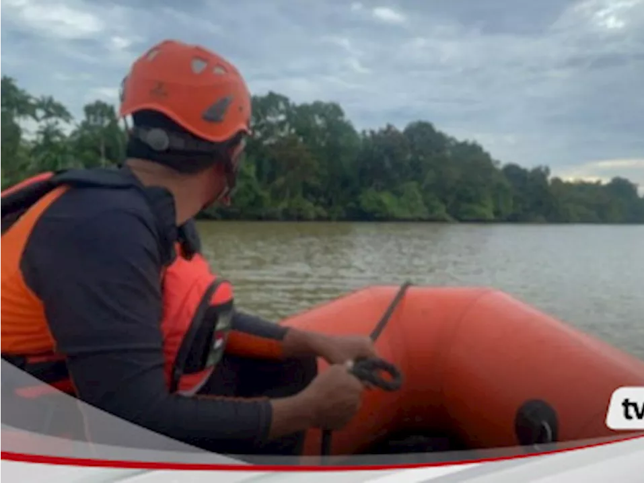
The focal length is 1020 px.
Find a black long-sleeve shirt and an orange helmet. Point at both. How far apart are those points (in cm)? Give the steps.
Black long-sleeve shirt: at (126, 313), depth: about 191.0 cm
Orange helmet: at (190, 91), depth: about 203.4 cm
Gap across the image: about 44.4 cm
Depth gap = 203.4 - 191.0 = 12.4 cm
Straight-line distance = sqrt(gap across the image^2 + depth gap^2) = sqrt(44.4^2 + 12.4^2) = 46.1 cm
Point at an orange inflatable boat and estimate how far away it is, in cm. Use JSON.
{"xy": [474, 372], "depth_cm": 291.8}
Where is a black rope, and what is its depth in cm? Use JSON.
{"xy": [374, 365], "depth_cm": 247.4}
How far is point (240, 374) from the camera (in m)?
2.62
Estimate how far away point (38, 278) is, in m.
1.91
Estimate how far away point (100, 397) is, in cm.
193.8
